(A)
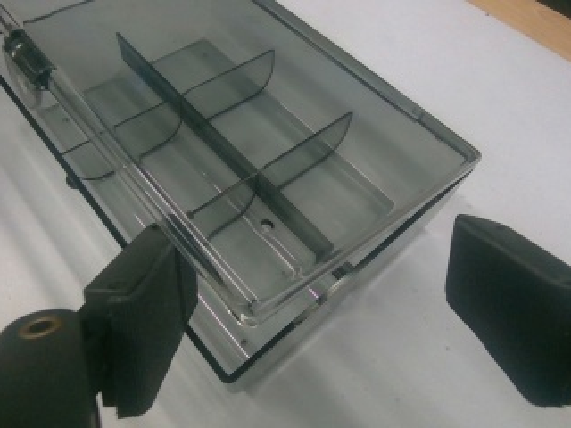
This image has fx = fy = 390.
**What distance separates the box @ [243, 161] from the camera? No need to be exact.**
Close to 18 cm.

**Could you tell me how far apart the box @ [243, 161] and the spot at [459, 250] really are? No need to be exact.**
I'd say 11 cm.

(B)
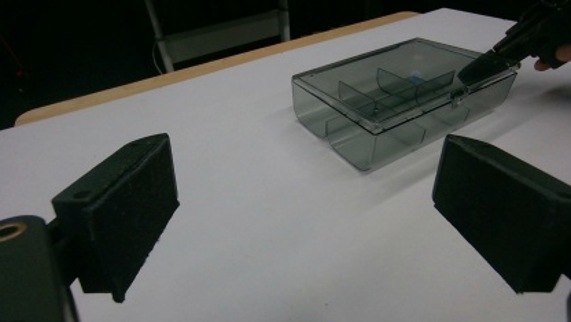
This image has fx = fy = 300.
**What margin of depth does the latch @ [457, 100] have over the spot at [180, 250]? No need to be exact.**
By about 5 cm.

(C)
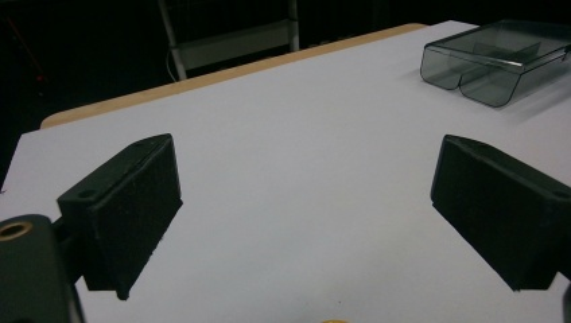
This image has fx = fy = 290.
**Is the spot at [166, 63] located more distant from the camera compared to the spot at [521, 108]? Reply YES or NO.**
YES

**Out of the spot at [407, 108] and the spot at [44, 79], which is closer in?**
The spot at [407, 108], I think.

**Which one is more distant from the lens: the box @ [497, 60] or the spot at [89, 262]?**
the box @ [497, 60]

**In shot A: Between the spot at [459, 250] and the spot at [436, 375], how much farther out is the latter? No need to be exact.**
The gap is 6 cm.

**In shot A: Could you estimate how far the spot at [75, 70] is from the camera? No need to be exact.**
That's 20 cm.

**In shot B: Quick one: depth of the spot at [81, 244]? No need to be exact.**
6 cm or so.

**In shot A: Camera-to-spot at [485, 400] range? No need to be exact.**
The spot at [485, 400] sits about 15 cm away.

